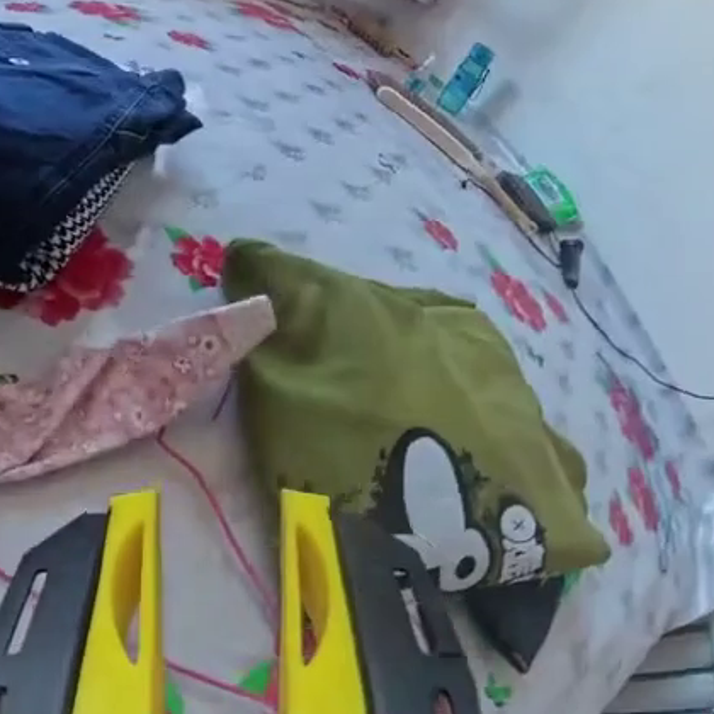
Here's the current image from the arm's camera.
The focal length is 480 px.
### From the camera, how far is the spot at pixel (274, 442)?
about 32.9 centimetres

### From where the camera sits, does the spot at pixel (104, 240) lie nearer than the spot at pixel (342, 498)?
no

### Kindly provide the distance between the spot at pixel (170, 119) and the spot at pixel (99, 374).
about 24.3 centimetres

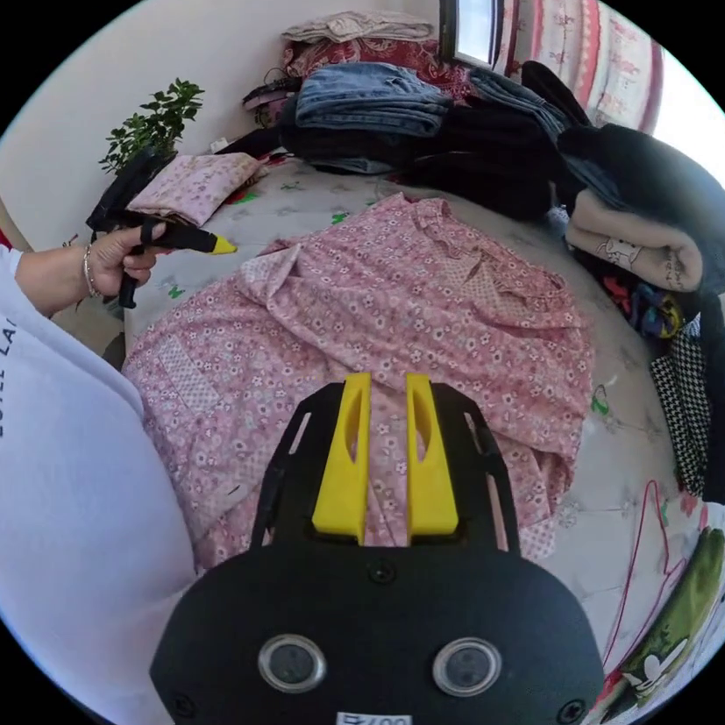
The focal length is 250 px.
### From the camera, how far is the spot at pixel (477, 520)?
about 5.3 centimetres

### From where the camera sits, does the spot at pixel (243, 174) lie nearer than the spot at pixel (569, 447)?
no

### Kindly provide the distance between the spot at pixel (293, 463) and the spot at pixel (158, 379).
about 29.0 centimetres

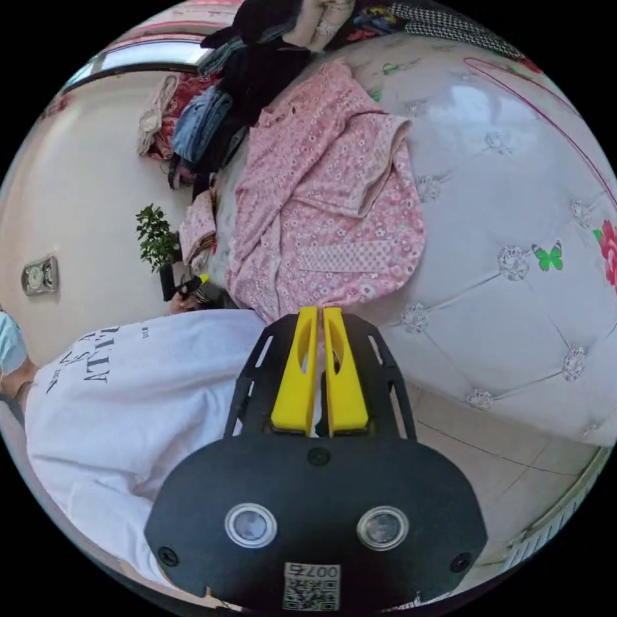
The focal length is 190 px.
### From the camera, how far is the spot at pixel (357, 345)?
about 8.7 centimetres

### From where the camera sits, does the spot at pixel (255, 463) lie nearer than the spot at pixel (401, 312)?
yes

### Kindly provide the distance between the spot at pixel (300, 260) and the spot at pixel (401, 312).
about 17.3 centimetres

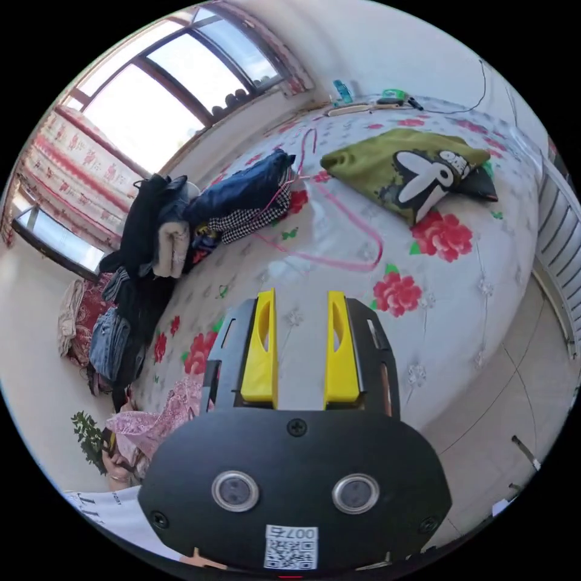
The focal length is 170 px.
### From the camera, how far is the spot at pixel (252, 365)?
about 7.0 centimetres

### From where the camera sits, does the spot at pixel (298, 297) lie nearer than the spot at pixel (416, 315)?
no

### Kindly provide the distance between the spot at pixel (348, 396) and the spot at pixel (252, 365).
about 4.2 centimetres

